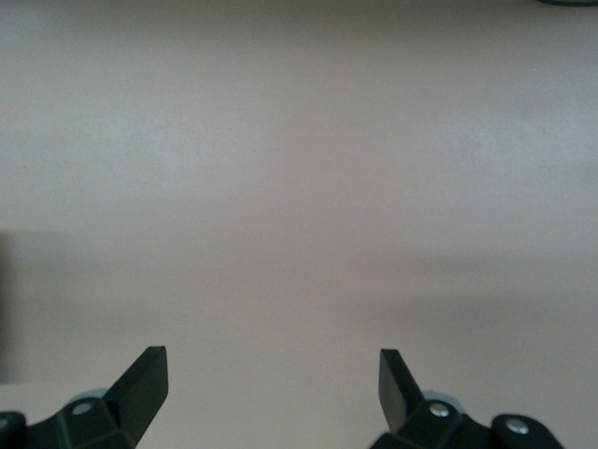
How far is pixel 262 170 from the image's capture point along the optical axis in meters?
0.551

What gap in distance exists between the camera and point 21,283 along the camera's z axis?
0.577 metres

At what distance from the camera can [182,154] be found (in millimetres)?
551

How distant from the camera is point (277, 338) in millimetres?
577

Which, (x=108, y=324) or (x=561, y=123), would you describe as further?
(x=108, y=324)

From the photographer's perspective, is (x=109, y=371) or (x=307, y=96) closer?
(x=307, y=96)

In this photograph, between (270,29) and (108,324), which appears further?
(108,324)

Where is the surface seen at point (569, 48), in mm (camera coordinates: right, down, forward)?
(391, -259, 523)

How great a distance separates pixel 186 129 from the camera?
547 millimetres

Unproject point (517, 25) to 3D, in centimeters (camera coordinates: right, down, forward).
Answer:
(31.4, -29.2, 52.2)

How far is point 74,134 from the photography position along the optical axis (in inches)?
21.73

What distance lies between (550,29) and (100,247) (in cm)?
75.3

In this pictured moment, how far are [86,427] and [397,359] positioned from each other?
10.2cm

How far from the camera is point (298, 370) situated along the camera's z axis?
0.581 meters

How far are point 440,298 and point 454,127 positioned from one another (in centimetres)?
26.3

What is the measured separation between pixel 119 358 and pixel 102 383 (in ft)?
0.176

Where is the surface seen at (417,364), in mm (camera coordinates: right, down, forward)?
(185, 221, 576)

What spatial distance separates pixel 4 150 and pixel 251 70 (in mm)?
405

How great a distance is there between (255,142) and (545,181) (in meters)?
0.443

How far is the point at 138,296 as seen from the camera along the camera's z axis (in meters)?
0.575

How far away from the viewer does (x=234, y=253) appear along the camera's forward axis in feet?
1.854
